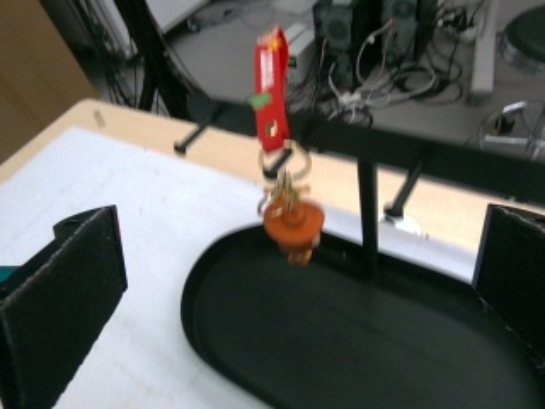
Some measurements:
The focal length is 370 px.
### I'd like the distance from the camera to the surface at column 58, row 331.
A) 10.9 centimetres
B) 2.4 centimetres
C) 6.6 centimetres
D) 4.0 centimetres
C

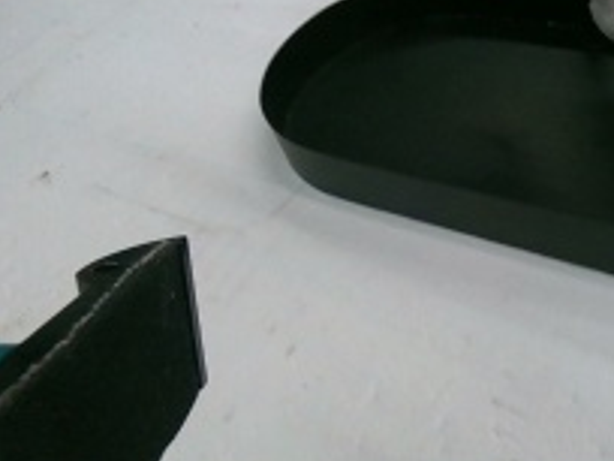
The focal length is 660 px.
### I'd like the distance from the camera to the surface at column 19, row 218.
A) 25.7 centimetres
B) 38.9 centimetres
B

